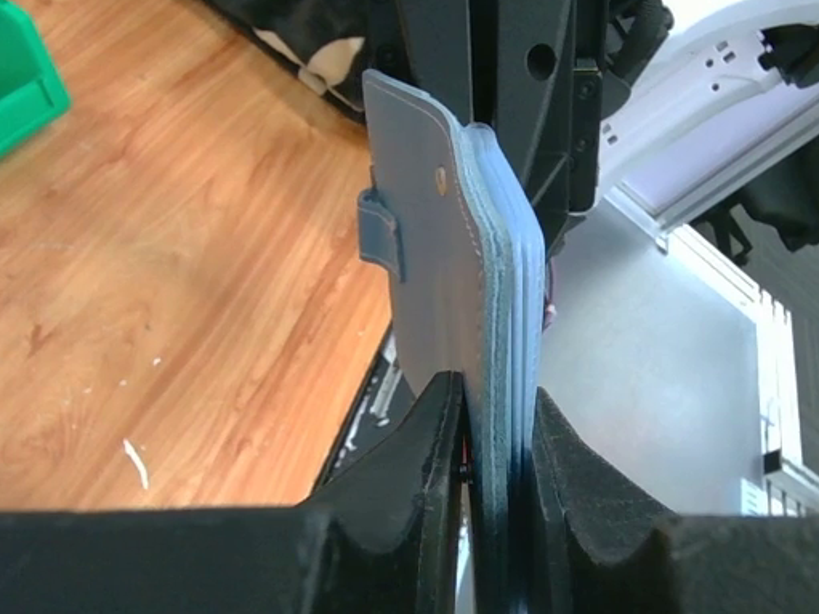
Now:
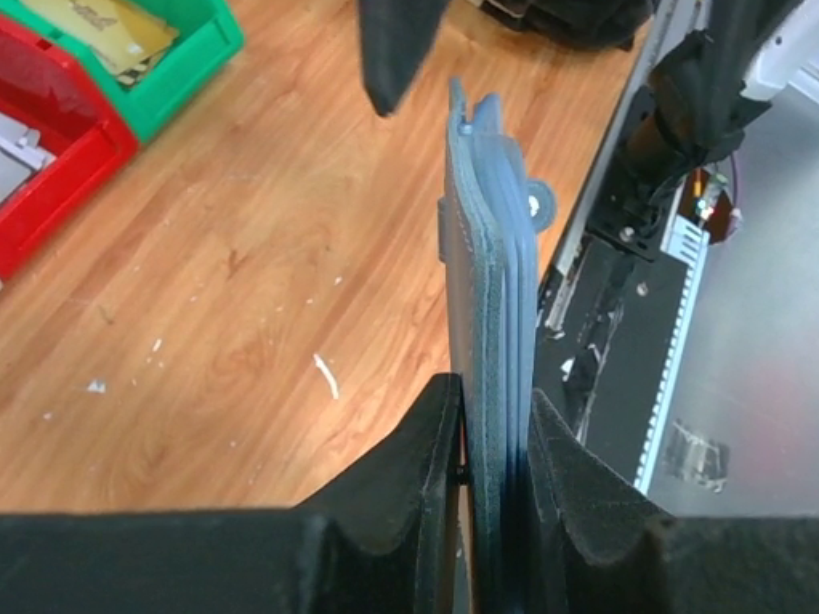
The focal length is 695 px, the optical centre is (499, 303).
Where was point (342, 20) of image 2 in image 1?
[181, 91]
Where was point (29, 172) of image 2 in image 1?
out of view
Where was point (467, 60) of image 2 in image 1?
[306, 145]
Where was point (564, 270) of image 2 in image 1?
[391, 357]
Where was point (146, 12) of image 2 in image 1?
out of view
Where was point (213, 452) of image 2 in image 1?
out of view
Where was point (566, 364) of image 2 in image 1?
hidden
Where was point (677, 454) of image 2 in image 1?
hidden
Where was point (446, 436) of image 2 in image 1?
on the gripper
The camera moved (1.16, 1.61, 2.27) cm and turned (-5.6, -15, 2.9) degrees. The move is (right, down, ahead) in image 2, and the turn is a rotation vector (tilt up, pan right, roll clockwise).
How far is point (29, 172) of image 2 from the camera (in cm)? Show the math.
Same point in image 1: out of view, so can't triangulate
Depth by eye ≈ 42.7 cm
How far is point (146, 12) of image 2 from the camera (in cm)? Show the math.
Same point in image 1: out of view, so can't triangulate
Depth by eye ≈ 50.9 cm
